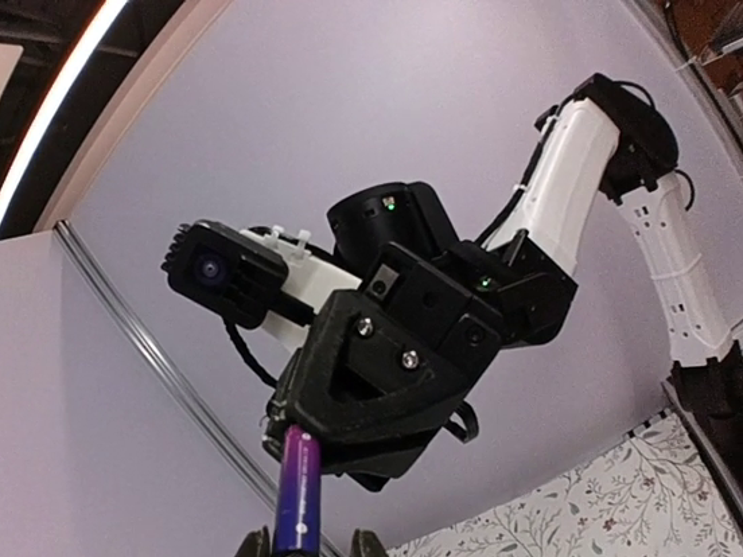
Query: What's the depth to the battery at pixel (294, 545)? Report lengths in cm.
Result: 8.5 centimeters
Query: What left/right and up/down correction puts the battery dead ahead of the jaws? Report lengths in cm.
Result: Left 0.3 centimeters, then up 0.9 centimeters
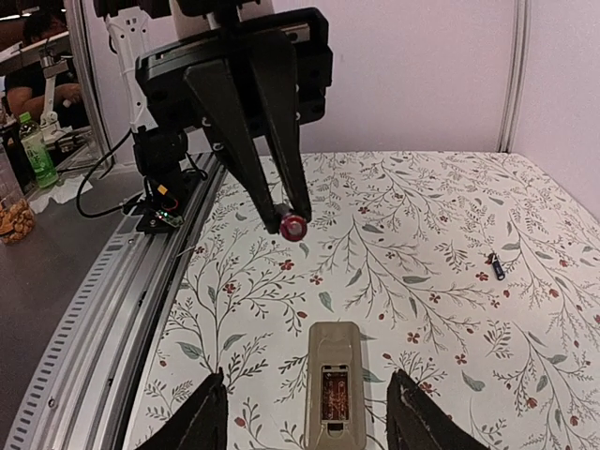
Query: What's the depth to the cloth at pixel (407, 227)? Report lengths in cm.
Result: 44.6 centimeters
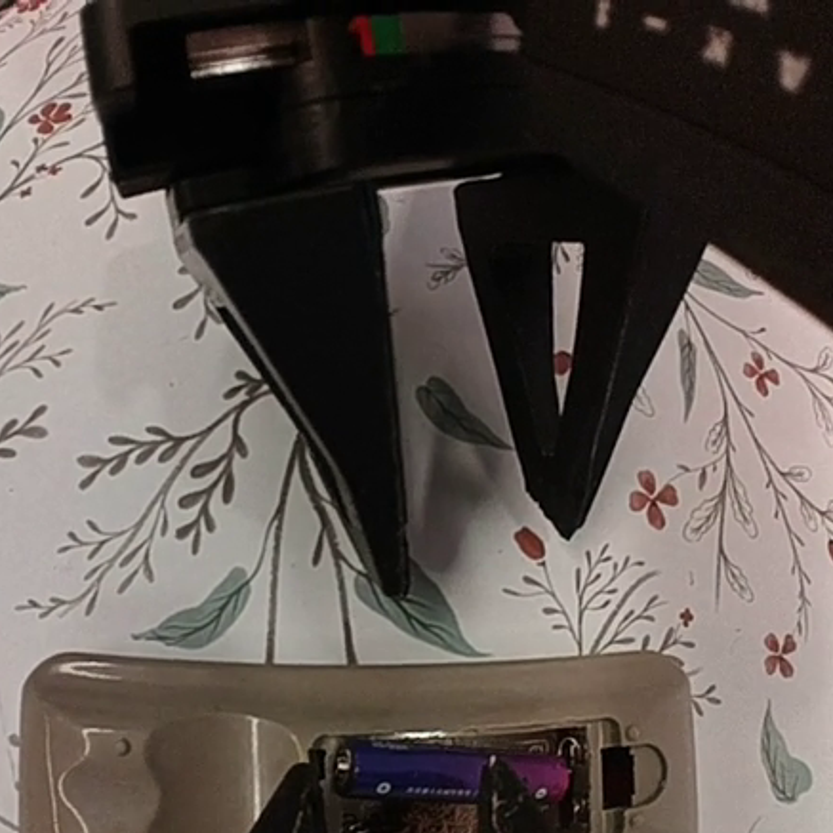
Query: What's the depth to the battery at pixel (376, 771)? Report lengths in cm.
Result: 9.5 centimeters
